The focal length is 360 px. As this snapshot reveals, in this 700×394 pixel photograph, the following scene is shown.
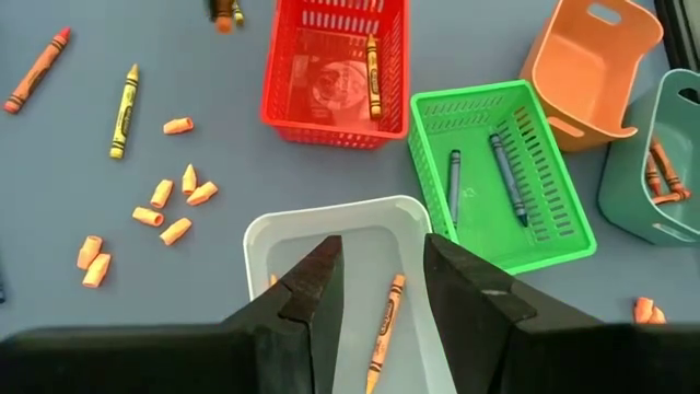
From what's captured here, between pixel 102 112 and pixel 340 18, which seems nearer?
pixel 102 112

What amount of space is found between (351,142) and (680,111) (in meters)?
0.339

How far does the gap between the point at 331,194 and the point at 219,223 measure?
9.7cm

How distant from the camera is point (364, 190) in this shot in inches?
12.44

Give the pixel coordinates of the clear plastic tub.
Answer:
(263, 235)

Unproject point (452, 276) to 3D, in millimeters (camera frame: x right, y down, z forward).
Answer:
(24, 18, 82)

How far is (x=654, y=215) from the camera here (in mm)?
286

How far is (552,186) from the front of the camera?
29.2 cm

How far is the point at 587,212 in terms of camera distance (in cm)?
33.7

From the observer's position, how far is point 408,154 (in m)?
0.331

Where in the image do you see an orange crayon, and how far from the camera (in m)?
(387, 321), 0.280 m

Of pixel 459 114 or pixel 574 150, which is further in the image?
pixel 574 150

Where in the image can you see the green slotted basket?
(558,235)

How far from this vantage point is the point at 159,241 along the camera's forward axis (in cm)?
28.2

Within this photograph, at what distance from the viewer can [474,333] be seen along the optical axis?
0.237 ft

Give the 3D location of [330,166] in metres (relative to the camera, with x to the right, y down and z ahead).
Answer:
(-0.014, -0.027, 0.318)

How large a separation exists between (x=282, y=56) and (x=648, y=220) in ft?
1.114

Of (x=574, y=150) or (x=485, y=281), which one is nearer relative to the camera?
(x=485, y=281)

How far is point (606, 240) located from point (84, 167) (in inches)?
18.39

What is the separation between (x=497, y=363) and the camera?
0.064 m
